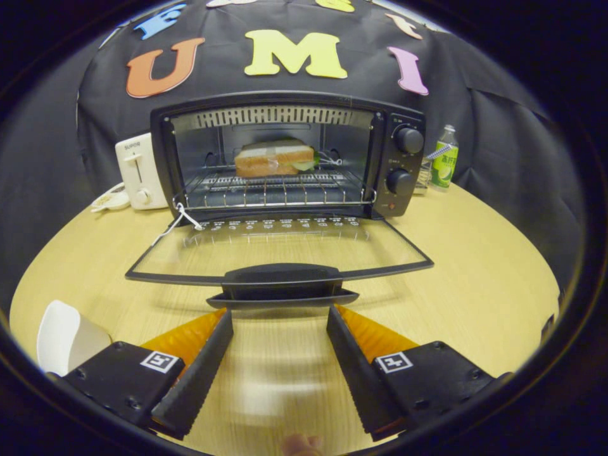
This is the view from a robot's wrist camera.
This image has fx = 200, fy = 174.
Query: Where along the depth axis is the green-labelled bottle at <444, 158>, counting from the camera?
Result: I'd say 15.5 inches.
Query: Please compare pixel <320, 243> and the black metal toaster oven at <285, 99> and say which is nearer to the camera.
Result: It looks like the black metal toaster oven at <285, 99> is nearer.
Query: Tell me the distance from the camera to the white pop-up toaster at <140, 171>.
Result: I'd estimate 10.1 inches.
